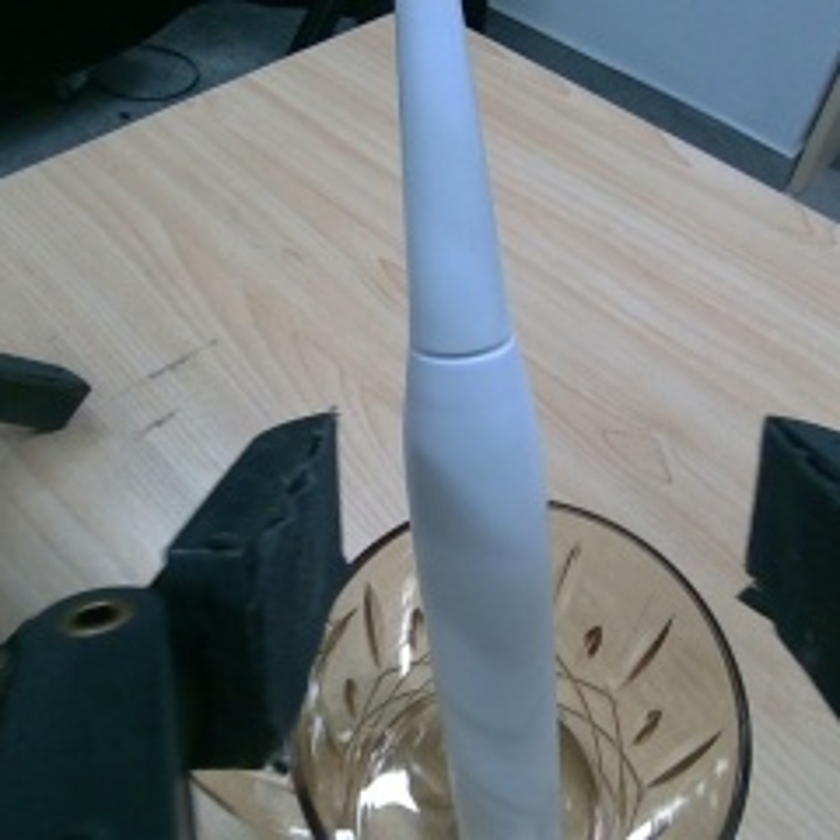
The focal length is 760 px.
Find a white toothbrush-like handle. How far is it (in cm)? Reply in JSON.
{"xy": [470, 456], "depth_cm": 11.7}
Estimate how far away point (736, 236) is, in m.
0.360
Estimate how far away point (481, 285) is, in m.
0.109
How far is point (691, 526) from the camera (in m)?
0.266
